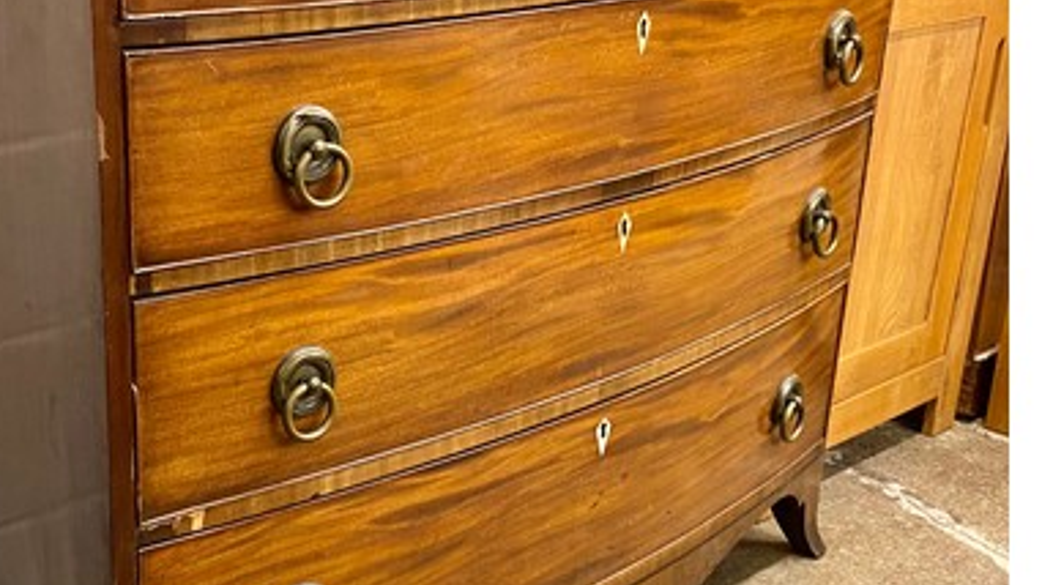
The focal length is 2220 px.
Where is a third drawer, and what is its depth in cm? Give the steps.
Pixel: (469, 329)
Endpoints: (140, 433), (857, 203)
Apparent span = √((857 - 140)² + (433 - 203)²) = 753 px
True span ≈ 75.3 cm
Depth = focal length · true span / apparent span = 2220 · 75.3 / 753 = 222.0 cm
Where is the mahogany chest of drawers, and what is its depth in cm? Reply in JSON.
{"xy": [329, 211], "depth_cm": 207.2}
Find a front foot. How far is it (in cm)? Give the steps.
Pixel: (802, 512)
Endpoints: (799, 553), (810, 463)
Apparent span = √((810 - 799)² + (553 - 463)²) = 91 px
True span ≈ 12.1 cm
Depth = focal length · true span / apparent span = 2220 · 12.1 / 91 = 295.2 cm
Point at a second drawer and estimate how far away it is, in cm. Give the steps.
Pixel: (482, 116)
Endpoints: (132, 187), (882, 34)
Apparent span = √((882 - 132)² + (187 - 34)²) = 765 px
True span ≈ 74.3 cm
Depth = focal length · true span / apparent span = 2220 · 74.3 / 765 = 215.6 cm
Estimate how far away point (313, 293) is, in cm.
209.1
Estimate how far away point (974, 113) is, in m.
3.185
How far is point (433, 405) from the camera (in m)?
2.224
